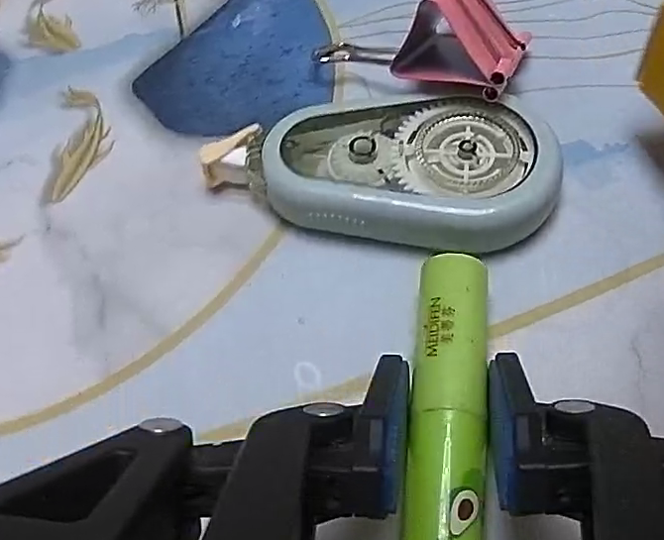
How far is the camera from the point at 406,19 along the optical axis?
251 millimetres

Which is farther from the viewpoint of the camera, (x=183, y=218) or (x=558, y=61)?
(x=558, y=61)

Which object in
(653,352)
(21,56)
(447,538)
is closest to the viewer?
(447,538)

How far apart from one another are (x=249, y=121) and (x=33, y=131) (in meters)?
0.08

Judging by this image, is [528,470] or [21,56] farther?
[21,56]

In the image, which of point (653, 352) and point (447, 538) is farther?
point (653, 352)

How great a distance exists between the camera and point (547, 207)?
18.9cm

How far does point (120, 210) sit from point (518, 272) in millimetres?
116

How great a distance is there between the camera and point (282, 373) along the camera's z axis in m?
0.18

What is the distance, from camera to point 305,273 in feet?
0.65

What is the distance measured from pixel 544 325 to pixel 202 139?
0.12 metres

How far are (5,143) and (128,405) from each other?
11.2 centimetres

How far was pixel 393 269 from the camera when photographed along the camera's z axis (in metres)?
0.20

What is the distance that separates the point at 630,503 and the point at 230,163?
155 millimetres

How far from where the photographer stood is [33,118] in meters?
0.24

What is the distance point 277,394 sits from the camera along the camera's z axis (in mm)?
179

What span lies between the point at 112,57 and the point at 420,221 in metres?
0.14

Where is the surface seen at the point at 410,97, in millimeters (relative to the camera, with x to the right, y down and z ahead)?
(22, -49, 208)

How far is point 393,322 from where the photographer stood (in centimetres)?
18.6

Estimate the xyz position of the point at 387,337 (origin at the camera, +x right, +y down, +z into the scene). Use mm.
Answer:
(13, 17, 184)

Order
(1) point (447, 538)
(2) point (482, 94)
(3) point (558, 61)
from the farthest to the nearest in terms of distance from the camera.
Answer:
(3) point (558, 61)
(2) point (482, 94)
(1) point (447, 538)

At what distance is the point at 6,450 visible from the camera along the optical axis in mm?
176

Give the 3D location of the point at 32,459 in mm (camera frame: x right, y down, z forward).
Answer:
(-77, 49, 175)
